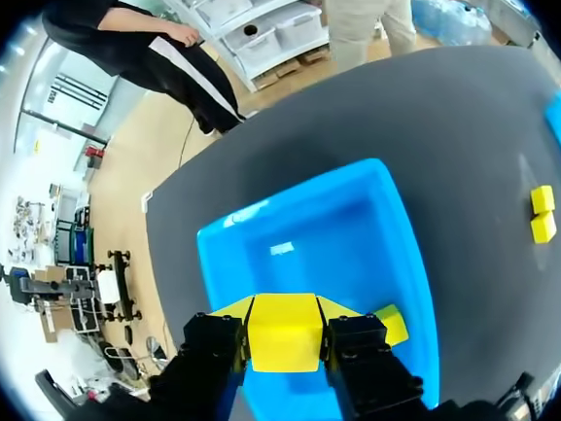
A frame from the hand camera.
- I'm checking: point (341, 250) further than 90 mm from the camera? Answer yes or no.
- Yes.
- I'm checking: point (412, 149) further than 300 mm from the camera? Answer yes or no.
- No.
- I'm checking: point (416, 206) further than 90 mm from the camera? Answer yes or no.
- Yes.
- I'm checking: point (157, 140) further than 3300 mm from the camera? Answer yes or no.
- No.
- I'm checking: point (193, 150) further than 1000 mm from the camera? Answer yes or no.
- Yes.
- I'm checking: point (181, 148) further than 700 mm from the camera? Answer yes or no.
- Yes.
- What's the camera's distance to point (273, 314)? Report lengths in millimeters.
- 92 mm.
